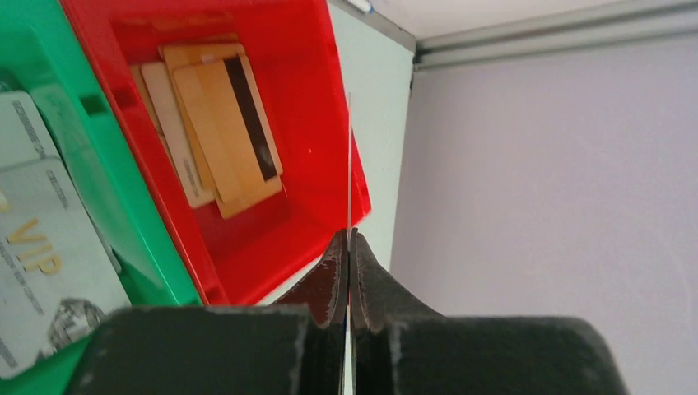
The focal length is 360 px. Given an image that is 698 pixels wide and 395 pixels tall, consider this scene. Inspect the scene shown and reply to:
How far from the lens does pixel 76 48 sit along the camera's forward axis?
11.6 cm

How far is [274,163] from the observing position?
262 mm

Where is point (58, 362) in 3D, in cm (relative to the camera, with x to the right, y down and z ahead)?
(-14.1, 7.9, 16.8)

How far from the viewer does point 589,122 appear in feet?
1.064

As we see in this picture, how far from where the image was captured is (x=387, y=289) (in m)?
0.085

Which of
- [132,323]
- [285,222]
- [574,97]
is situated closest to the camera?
[132,323]

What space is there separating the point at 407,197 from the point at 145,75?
33.0cm

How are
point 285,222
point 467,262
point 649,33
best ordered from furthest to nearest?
point 467,262 → point 649,33 → point 285,222

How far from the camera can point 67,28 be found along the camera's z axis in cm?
11.3

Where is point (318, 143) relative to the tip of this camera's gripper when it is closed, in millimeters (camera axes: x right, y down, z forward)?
(-21, -53, 86)

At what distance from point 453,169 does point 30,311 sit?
37.9 cm

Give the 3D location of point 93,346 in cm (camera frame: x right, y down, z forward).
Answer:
(-2.3, 1.3, 3.1)

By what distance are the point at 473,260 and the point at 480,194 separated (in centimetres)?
7.5

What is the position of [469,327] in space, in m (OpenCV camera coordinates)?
(0.011, 0.012, 0.032)

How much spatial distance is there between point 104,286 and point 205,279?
6.9 centimetres

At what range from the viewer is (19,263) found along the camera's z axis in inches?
6.12

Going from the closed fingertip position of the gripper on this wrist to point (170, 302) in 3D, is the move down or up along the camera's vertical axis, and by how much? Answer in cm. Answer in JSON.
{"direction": "down", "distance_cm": 2.9}

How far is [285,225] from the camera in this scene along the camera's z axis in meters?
0.265

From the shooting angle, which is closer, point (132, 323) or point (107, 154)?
point (132, 323)

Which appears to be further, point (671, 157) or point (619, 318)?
point (619, 318)

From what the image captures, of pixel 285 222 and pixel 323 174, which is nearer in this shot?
pixel 323 174

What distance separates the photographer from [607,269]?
31.6 centimetres

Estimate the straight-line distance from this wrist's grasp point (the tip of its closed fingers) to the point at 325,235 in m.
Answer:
0.113

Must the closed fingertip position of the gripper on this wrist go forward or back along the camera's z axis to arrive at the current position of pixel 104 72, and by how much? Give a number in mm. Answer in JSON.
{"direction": "back", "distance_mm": 28}

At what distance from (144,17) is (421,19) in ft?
1.001

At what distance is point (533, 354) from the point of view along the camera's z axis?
31 mm
